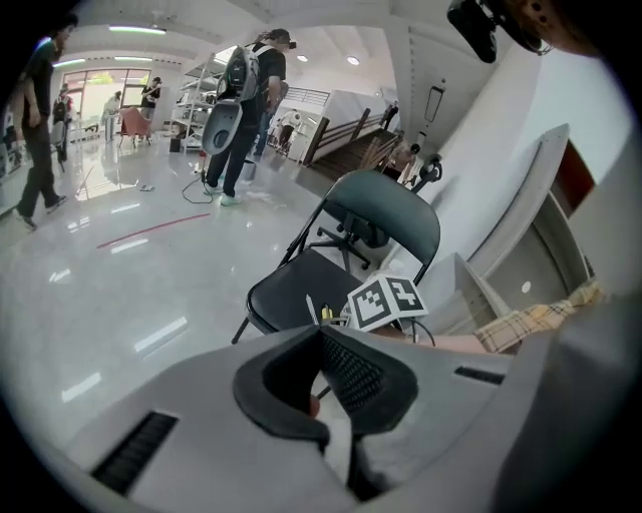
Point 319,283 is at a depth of 48.9 cm.
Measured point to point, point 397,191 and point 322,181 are 288.1 cm apart.
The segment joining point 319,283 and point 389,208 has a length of 34.2 cm.
